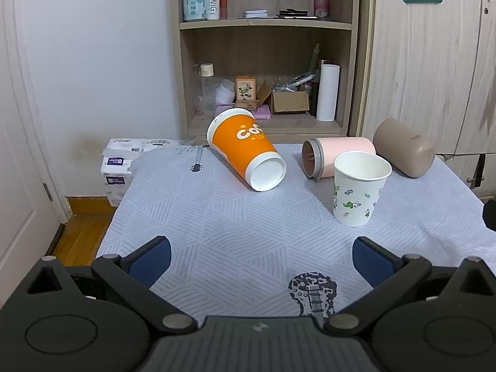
Which of the white floral paper cup at pixel x=357, y=197 or the orange paper cup at pixel x=235, y=134 would come nearer the other if slid leftward in the camera's view? The white floral paper cup.
One person says the orange paper cup at pixel x=235, y=134 is left of the white floral paper cup at pixel x=357, y=197 in the camera view; another says right. Which word did the mistaken person use: right or left? Right.
Scanning the photo from top to bottom, do you reach the orange paper cup at pixel x=235, y=134 before the white floral paper cup at pixel x=357, y=197? Yes.
